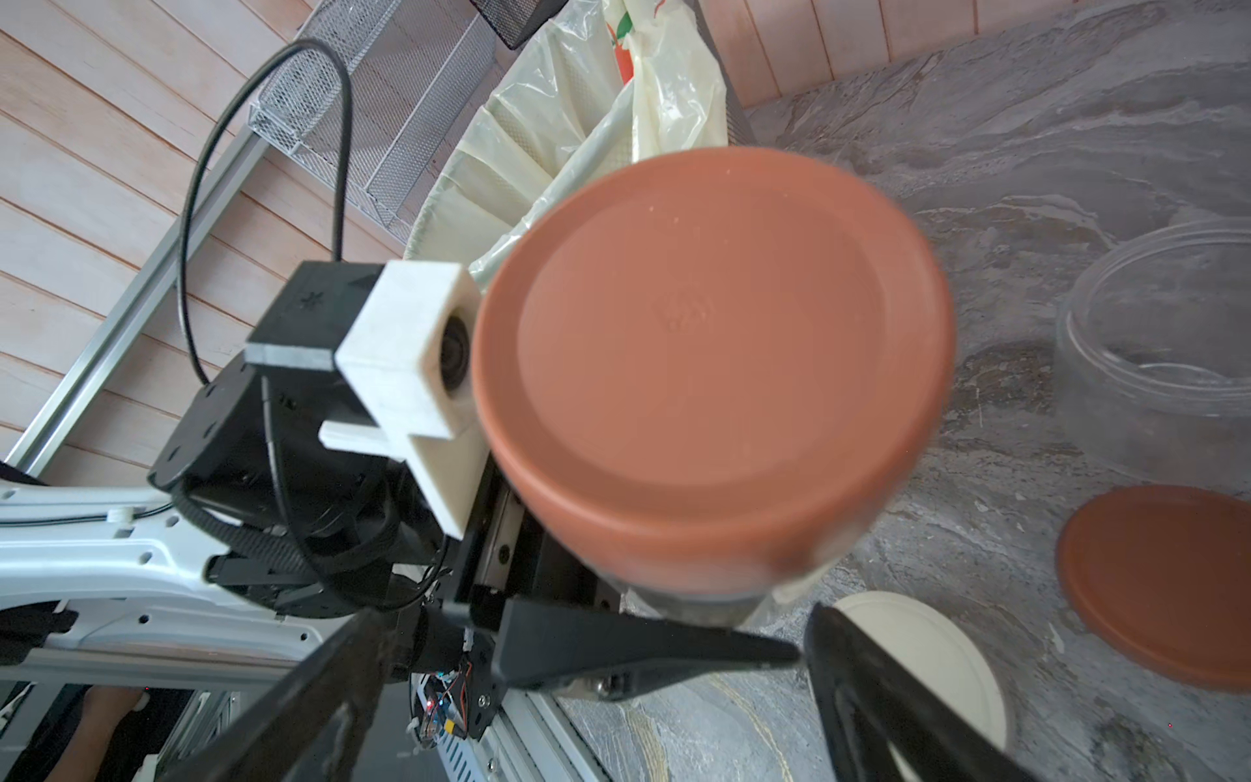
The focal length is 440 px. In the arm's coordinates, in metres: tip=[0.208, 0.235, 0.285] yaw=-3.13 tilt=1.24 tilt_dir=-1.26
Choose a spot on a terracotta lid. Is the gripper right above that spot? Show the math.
Terracotta lid: at (714, 332)
Going straight down, the gripper lands at: (660, 649)
Gap right in the picture ≈ 0.052 m
Gap up in the picture ≈ 0.023 m
Picture right, in the arm's axes = (cos(yaw), sin(yaw)) = (cos(-3.13), sin(-3.13)) = (-1.000, -0.012)
Picture up, in the arm's axes = (-sin(yaw), cos(yaw)) = (0.012, -1.000)
Move = gap right · picture right + gap up · picture up = 0.052 · (-1.000, -0.012) + 0.023 · (0.012, -1.000) = (-0.052, -0.024) m
Target = tip + move = (0.208, 0.235) + (-0.052, -0.024) = (0.156, 0.211) m
Length of the move = √((-0.052)² + (-0.024)²) = 0.057 m
Lined up (within 0.02 m)? 0.057 ≥ 0.02, so no
